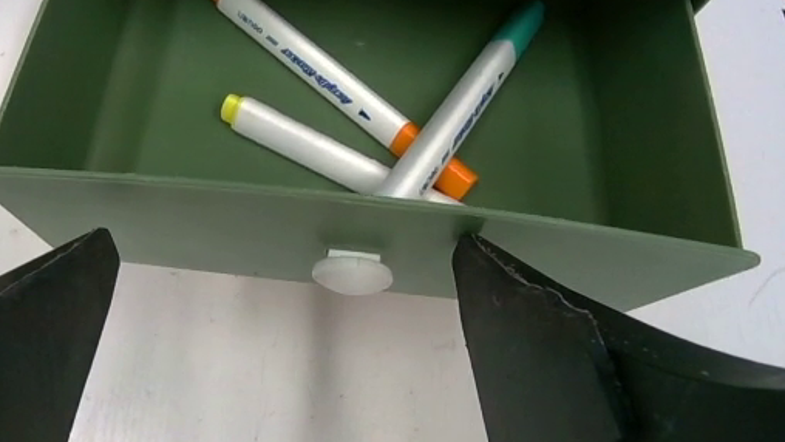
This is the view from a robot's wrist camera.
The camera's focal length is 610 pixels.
The Euclidean distance from the gripper fingertips to the orange highlighter is 0.110 meters.
The distance from the fingertips to the green drawer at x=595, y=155 is 0.127 meters.
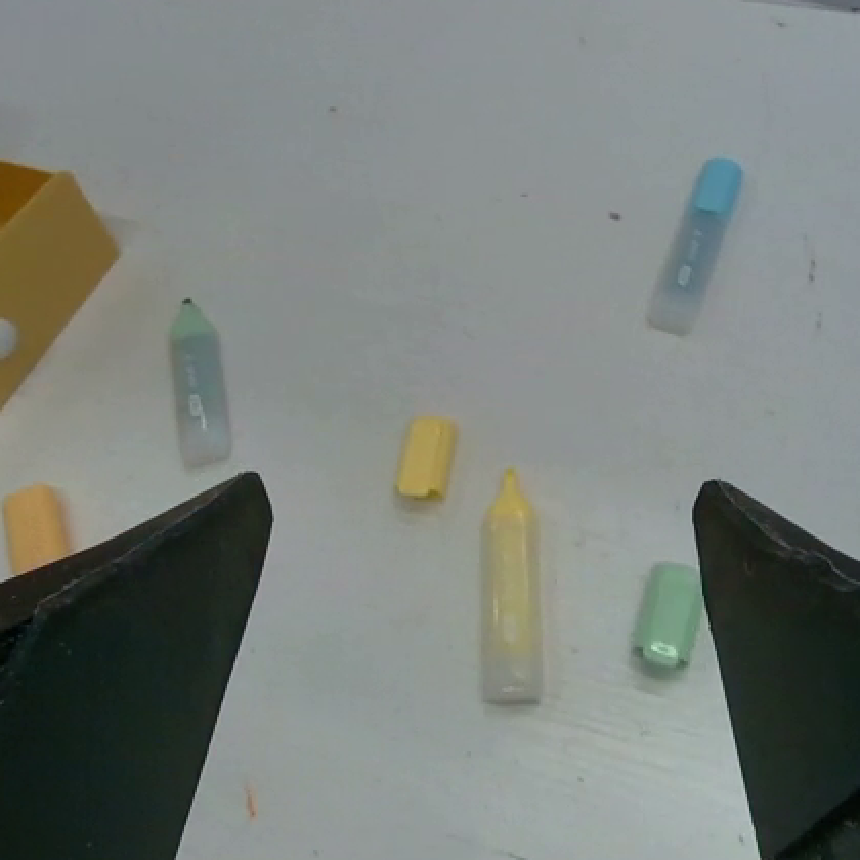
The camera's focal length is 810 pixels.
The Euclidean distance from the gripper fingertips to the yellow highlighter at x=514, y=643 is 0.204 meters.
The distance from the fingertips to the white knob at x=1, y=336 is 0.365 meters.
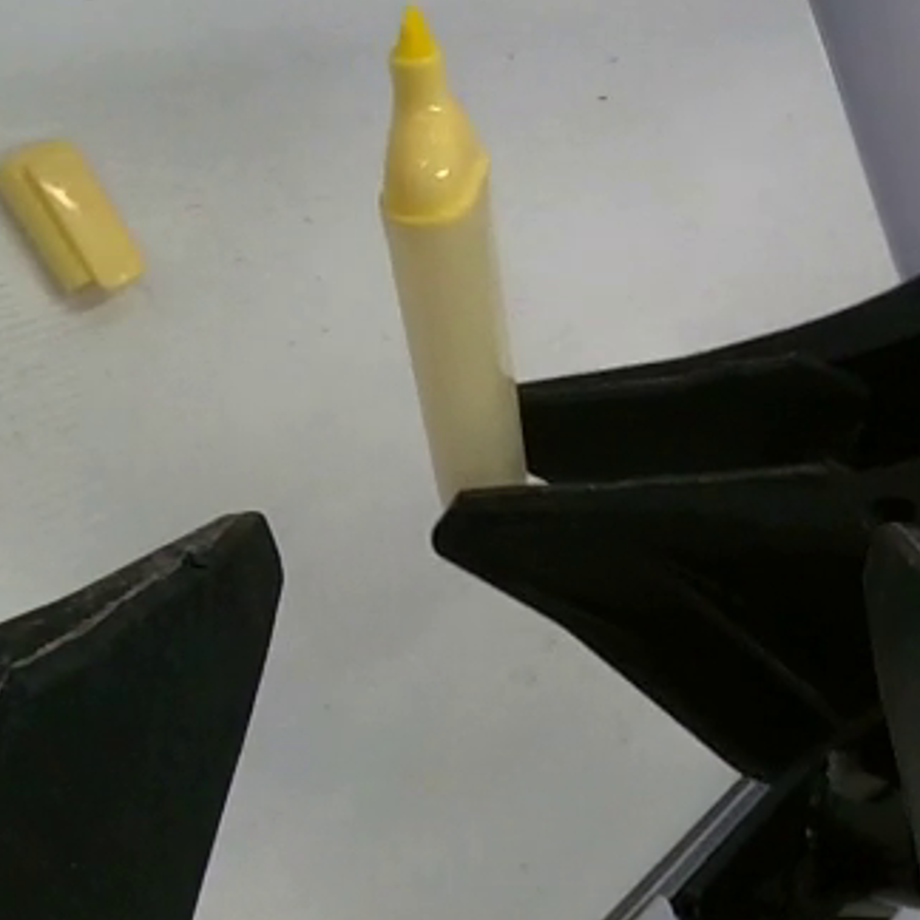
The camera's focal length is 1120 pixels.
The Euclidean distance from the gripper fingertips to the yellow highlighter at x=435, y=183 is 0.054 meters.
